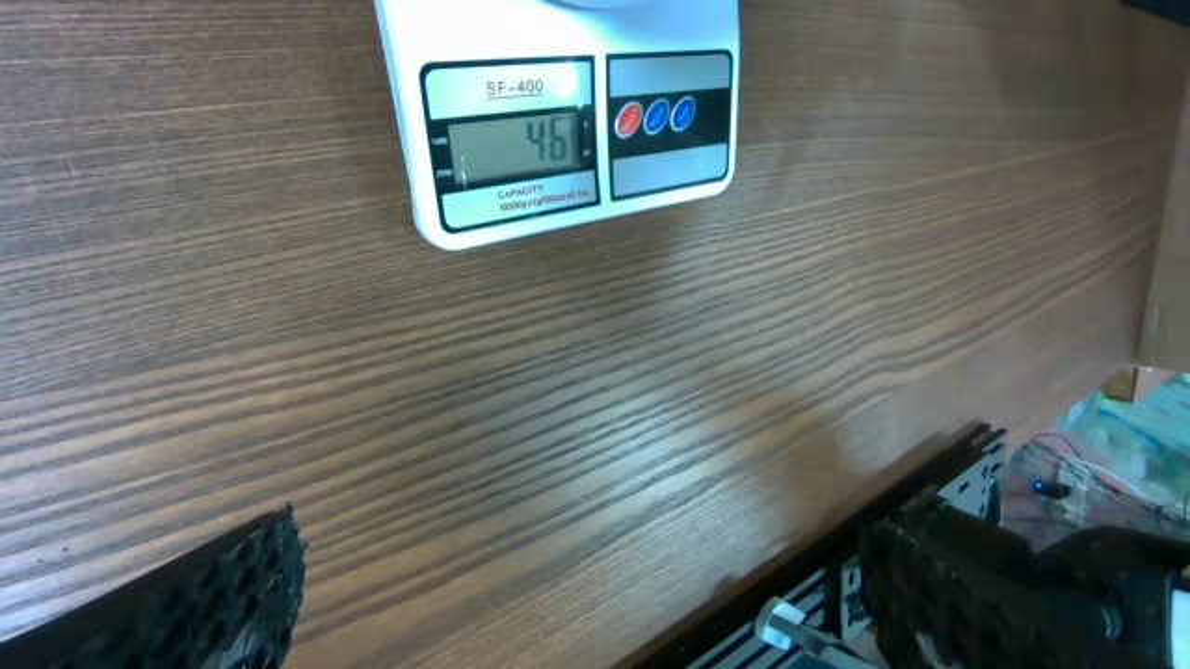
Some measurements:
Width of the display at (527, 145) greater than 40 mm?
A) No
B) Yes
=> A
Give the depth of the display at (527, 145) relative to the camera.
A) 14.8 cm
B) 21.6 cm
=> B
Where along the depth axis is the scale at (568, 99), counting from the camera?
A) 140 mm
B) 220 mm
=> B
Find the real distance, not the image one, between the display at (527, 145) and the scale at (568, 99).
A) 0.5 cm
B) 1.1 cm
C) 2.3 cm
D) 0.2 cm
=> C
